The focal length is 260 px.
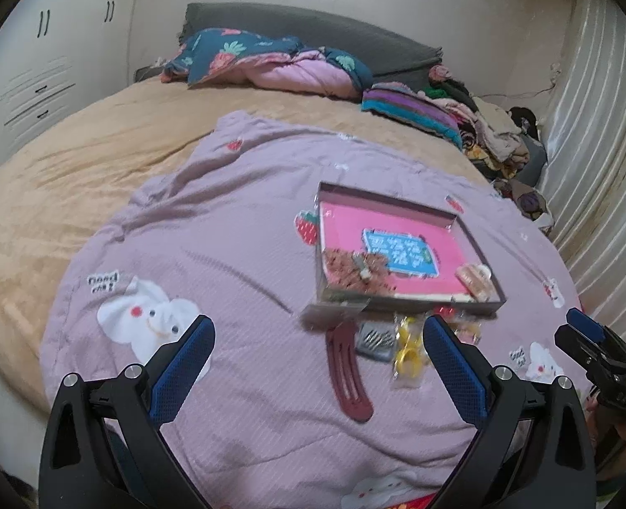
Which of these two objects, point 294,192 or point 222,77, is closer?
point 294,192

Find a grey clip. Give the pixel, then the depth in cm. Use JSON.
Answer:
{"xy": [376, 339], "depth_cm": 26.5}

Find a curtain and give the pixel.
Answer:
(602,158)

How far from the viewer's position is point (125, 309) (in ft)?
0.737

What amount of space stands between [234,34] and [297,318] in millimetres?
1423

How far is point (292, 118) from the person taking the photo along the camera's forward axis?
0.793 meters

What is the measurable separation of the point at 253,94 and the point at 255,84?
5.98 inches

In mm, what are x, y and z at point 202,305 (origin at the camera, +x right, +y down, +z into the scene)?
(-121, 57, 260)

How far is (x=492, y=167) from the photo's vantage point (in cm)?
151.6

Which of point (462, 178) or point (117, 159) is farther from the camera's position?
point (462, 178)

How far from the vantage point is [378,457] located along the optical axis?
7.36 inches

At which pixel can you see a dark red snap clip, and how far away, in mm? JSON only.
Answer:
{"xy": [349, 373], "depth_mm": 245}

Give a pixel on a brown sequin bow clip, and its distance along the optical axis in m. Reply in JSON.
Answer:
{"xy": [353, 270], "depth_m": 0.310}

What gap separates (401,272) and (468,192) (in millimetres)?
529

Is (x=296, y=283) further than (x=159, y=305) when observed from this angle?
Yes

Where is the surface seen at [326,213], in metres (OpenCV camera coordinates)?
(0.022, -0.069, 0.428)

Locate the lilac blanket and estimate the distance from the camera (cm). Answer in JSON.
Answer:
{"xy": [218, 249], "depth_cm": 31.9}

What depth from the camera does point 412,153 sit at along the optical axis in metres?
0.831

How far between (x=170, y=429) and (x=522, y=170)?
92.41 inches

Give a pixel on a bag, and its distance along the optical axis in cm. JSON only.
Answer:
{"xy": [407, 354], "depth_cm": 25.4}

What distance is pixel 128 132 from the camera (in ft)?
1.790

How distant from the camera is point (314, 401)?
0.215 meters

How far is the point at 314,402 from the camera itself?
0.214 m
